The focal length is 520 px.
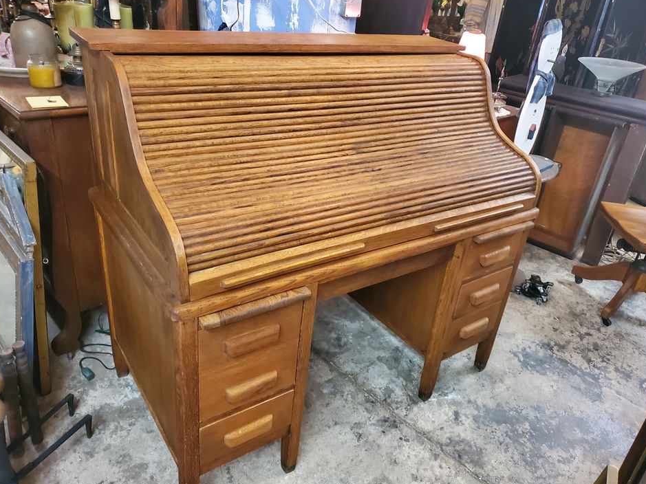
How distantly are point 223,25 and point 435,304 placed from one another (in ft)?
5.07

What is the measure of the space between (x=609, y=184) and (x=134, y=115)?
2867 millimetres

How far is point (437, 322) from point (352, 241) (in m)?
0.70

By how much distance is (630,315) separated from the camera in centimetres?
284

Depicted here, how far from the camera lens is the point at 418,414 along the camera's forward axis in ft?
6.76

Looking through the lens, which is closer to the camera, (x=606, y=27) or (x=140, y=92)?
(x=140, y=92)

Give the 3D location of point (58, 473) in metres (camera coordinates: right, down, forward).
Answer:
(-0.86, 0.75, 1.70)

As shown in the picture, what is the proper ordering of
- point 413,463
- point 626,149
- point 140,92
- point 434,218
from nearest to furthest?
1. point 140,92
2. point 434,218
3. point 413,463
4. point 626,149

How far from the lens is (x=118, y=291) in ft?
5.66

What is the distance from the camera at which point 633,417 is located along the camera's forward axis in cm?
216

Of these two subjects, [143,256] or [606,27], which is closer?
[143,256]

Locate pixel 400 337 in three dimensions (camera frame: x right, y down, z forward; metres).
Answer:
(0.33, 0.41, 2.20)

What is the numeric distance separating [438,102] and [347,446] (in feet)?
4.15

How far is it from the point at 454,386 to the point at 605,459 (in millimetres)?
603

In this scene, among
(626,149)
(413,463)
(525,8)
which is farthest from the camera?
(525,8)

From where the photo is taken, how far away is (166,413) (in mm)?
1559

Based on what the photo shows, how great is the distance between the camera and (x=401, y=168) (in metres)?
1.57

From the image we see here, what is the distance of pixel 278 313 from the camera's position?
4.44 feet

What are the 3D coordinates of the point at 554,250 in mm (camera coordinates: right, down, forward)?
(1524, 57, 3419)

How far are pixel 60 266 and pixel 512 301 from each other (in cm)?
224

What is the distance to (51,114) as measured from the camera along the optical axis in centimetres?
170

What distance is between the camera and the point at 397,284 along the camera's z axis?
2136mm

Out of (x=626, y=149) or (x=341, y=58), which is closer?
(x=341, y=58)
